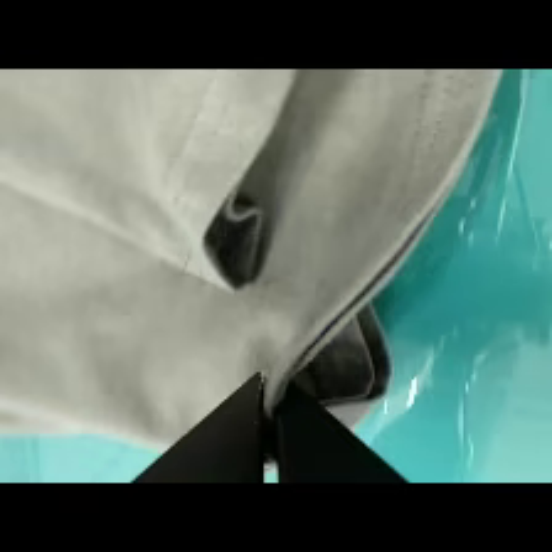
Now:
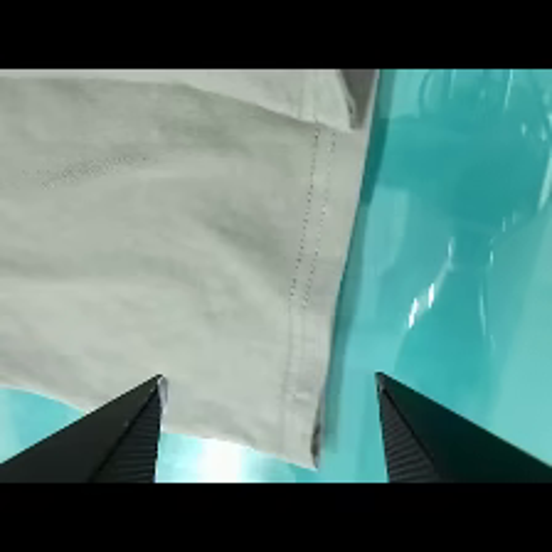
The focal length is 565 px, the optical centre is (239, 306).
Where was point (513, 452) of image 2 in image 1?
on the gripper
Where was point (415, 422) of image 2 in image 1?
on the gripper
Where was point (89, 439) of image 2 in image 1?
on the gripper
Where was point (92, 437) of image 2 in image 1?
on the gripper
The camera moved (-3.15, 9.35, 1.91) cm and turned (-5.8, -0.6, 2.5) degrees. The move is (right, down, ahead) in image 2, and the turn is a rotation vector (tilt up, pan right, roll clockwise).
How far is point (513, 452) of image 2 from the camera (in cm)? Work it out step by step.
In image 1: it moves with the camera, so can't triangulate
Depth ~ 12.0 cm
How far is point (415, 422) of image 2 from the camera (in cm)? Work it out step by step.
In image 1: it moves with the camera, so can't triangulate
Depth ~ 14.5 cm
